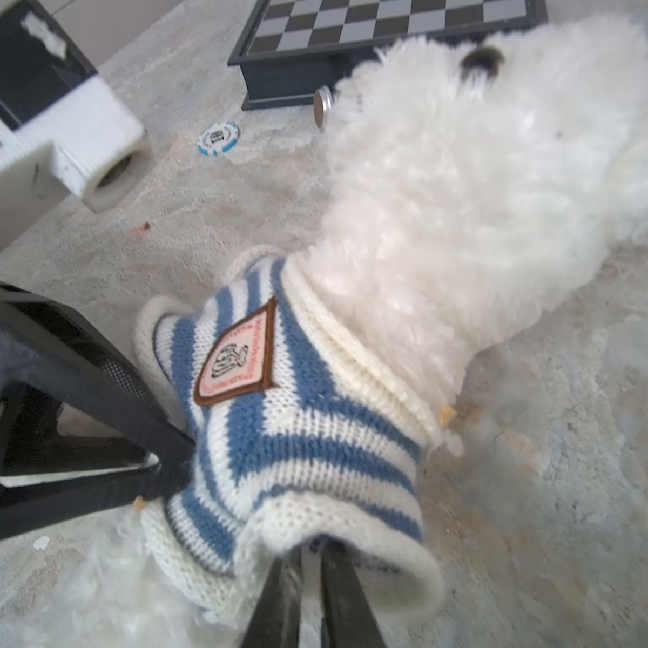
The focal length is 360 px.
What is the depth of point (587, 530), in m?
0.156
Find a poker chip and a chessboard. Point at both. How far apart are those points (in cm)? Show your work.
Poker chip: pixel (220, 138), depth ≈ 33.6 cm
Chessboard: pixel (306, 41), depth ≈ 31.2 cm
Gap across the image ≈ 10.3 cm
Depth gap = 33.6 - 31.2 = 2.4 cm
Distance = sqrt(gap across the image^2 + depth gap^2) = sqrt(10.3^2 + 2.4^2) = 10.6 cm
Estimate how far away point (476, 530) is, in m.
0.164
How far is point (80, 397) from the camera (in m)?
0.107
